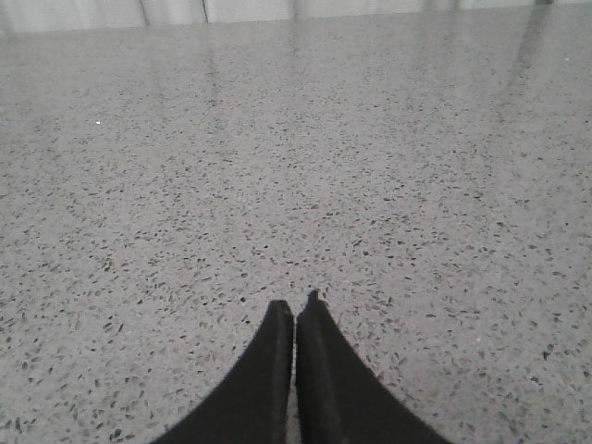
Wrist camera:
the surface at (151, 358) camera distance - 16.1 centimeters
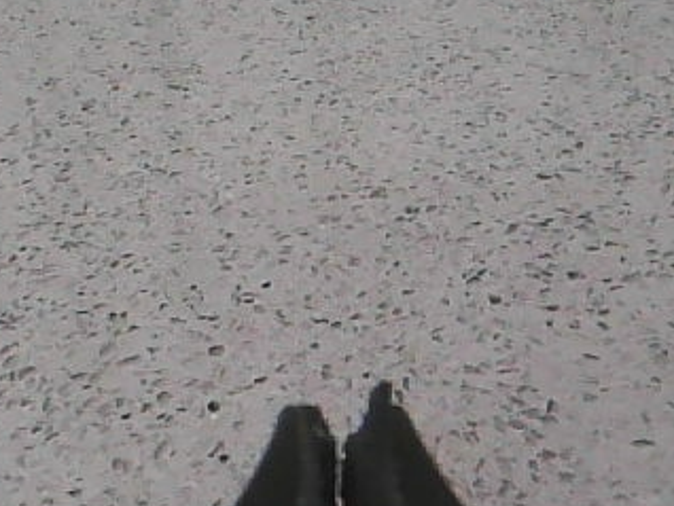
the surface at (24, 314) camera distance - 20.5 centimeters
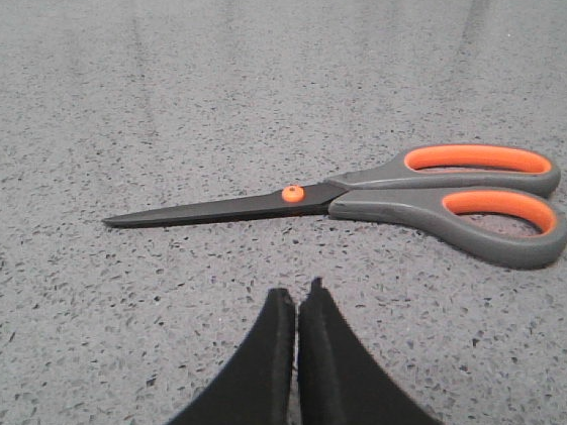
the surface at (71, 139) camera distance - 27.4 centimeters
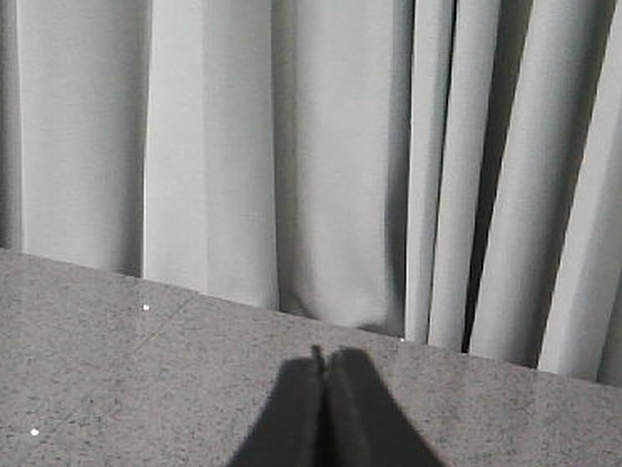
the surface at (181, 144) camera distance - 71.4 centimeters
